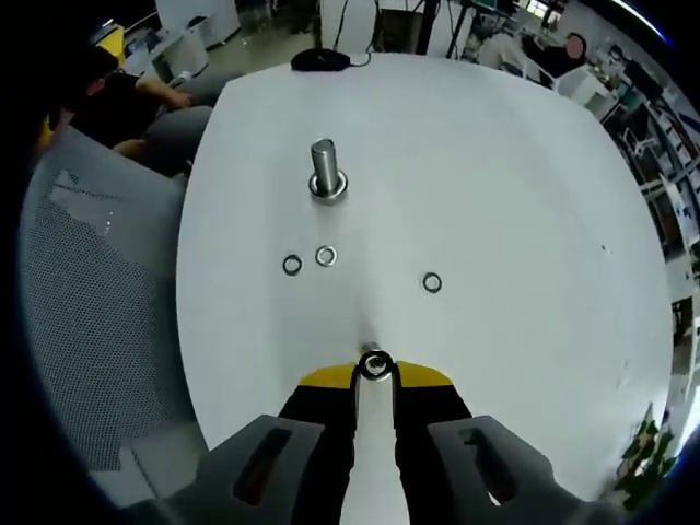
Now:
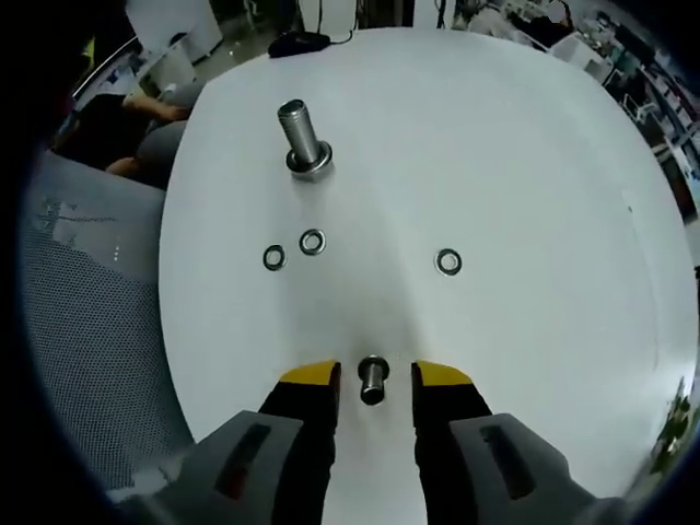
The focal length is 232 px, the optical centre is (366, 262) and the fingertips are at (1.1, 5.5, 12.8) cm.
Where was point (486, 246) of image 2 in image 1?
[464, 272]
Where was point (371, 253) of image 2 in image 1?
[372, 270]
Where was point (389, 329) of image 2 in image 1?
[384, 335]
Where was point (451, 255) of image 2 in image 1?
[434, 278]
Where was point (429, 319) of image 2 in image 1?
[413, 328]
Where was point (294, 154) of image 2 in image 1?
[316, 180]
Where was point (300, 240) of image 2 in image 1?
[315, 253]
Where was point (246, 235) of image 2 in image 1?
[264, 243]
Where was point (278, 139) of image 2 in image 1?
[296, 156]
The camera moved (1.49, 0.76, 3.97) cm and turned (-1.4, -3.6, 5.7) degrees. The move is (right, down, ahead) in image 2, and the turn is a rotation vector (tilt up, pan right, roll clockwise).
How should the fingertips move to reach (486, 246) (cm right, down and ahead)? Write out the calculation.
In image 1: (464, 272)
Lens distortion: too large to triangulate
Depth by eye ≈ 15.7 cm
Right of the camera ≈ 9.0 cm
Down from the camera ≈ -1.2 cm
From the fingertips = (right, down, depth) − fingertips = (9.0, -1.2, 15.7) − (1.1, 5.5, 12.8) = (7.9, -6.7, 2.9) cm
Is that point where the fingertips would close? no
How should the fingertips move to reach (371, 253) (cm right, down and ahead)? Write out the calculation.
In image 1: (372, 270)
Lens distortion: small
With the camera's turn undone = (372, 270) rotated by (1.4, 3.6, -5.7) degrees = (387, 263)
Parallax in x = 387 − 371 = 16 px
Pixels from centre = 387 − 366 = 21 px
Depth = (focal length × move right − pixels from centre × move ahead) ÷ parallax = (232 × 1.49 − 21 × 3.97) ÷ 16 = (345.68 − 83.37) ÷ 16 = 262.31 ÷ 16 = 16.4 cm
Right of the camera = (x − centre x) × depth ÷ focal length = (371 − 366) × 16.4 ÷ 232 = 0.4 cm
Down from the camera = (y − centre y) × depth ÷ focal length = (253 − 262) × 16.4 ÷ 232 = -0.6 cm
From the fingertips = (right, down, depth) − fingertips = (0.4, -0.6, 16.4) − (1.1, 5.5, 12.8) = (-0.7, -6.1, 3.6) cm
Is that point where the fingertips would close? no
